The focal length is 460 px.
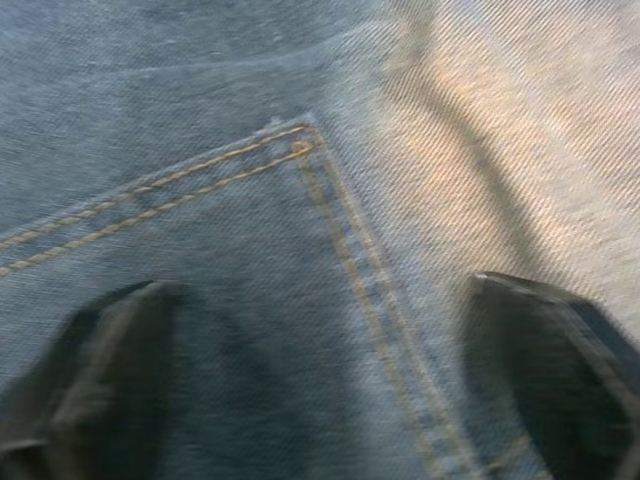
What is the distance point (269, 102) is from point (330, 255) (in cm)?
4.1

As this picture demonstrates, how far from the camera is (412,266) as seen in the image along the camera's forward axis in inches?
3.99

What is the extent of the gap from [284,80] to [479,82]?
0.156 ft

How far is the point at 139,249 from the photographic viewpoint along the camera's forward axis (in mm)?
105

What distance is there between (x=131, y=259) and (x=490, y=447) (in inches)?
3.39

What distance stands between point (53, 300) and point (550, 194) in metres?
0.114

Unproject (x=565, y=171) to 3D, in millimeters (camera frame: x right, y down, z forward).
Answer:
(57, -16, 110)

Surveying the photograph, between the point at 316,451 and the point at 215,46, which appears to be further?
the point at 215,46

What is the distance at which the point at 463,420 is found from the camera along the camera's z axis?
0.301 ft

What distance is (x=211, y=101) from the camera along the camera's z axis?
0.372 feet

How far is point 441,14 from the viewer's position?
0.391 ft

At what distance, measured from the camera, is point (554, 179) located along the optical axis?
10.8 cm

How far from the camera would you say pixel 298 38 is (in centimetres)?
12.0

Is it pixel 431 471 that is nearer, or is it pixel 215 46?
pixel 431 471

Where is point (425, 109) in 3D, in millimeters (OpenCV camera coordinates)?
(25, -32, 113)

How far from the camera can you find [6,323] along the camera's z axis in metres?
0.096

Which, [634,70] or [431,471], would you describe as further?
[634,70]

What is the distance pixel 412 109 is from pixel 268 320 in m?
0.061

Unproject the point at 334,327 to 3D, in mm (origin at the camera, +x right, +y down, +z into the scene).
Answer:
(3, 18, 97)

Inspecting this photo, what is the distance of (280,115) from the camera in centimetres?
11.1

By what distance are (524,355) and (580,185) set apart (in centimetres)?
5.0
